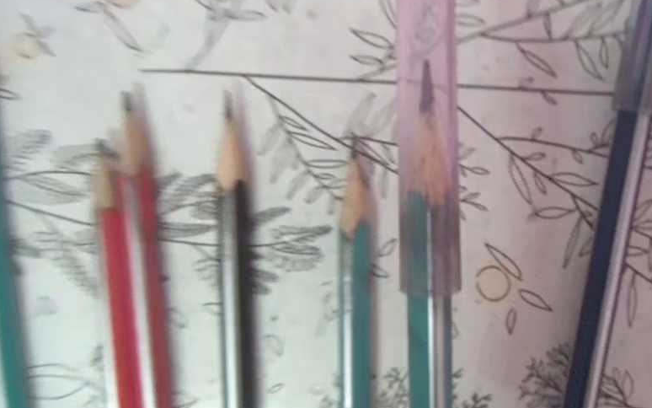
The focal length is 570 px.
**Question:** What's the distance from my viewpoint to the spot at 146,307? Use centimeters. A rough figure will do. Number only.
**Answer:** 14

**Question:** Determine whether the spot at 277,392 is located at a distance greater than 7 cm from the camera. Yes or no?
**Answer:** Yes.

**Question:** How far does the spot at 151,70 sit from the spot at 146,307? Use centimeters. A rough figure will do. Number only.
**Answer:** 5

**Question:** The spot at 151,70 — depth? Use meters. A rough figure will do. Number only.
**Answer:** 0.14

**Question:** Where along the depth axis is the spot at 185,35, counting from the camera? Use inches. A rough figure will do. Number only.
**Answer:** 6

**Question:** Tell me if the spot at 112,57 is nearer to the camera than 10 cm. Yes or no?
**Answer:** No.

